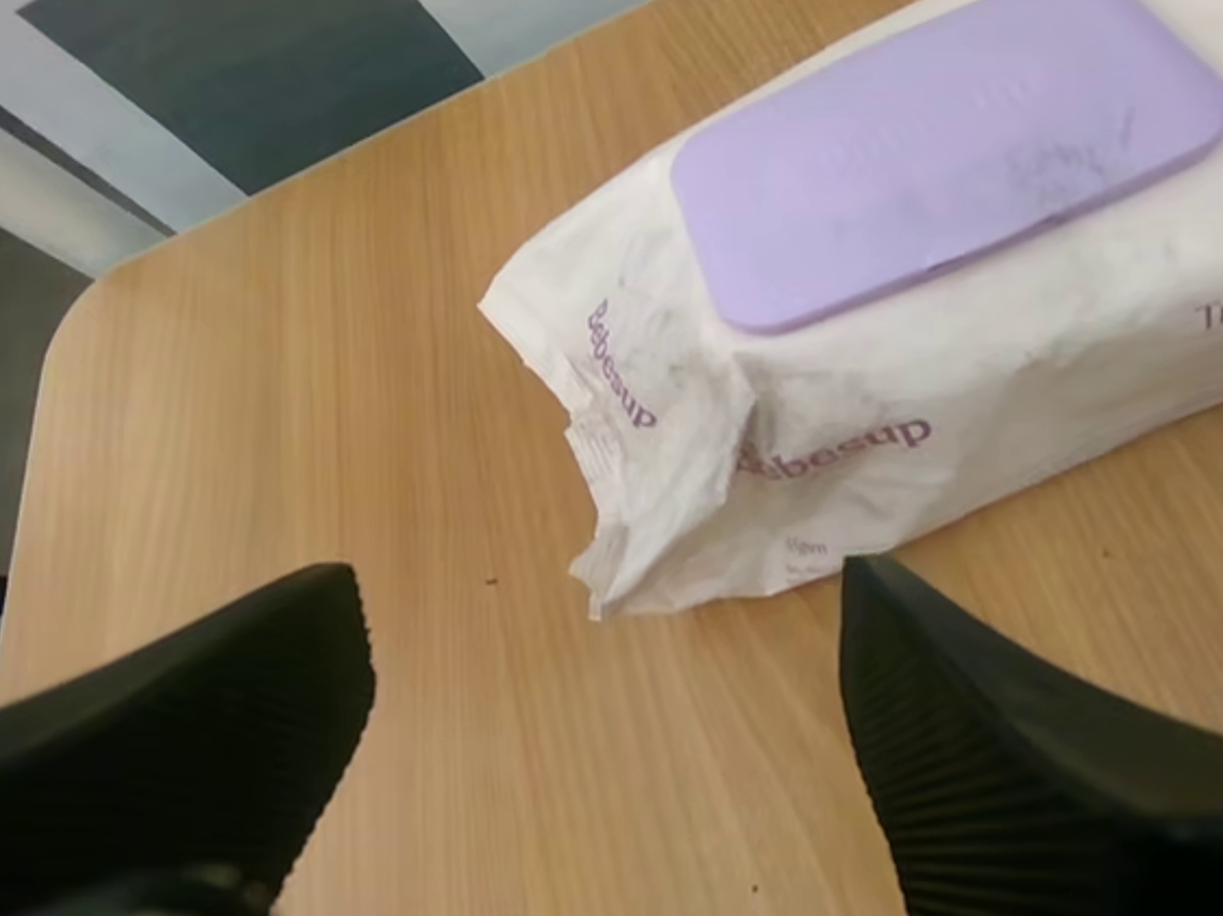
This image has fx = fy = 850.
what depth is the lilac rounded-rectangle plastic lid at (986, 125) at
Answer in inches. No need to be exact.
7in.
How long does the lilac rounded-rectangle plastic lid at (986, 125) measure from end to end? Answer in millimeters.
111mm.
